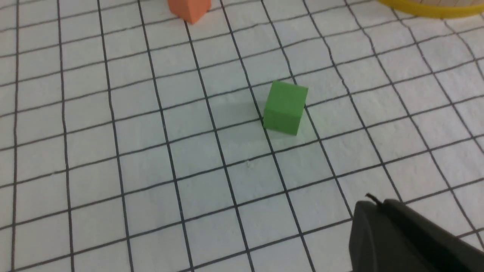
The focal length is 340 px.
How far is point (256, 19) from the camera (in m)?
0.404
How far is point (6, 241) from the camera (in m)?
0.296
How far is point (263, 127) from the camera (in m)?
0.339
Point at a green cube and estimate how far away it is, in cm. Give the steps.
Pixel: (286, 99)
Edge pixels: (279, 131), (289, 84)
Size in the image = sqrt((289 - 279)^2 + (131 - 84)^2) = 48 px
Physical size: about 4.7 cm
Distance from the camera = focal length * physical size / size in the image = 340 * 4.7 / 48 = 33.3 cm
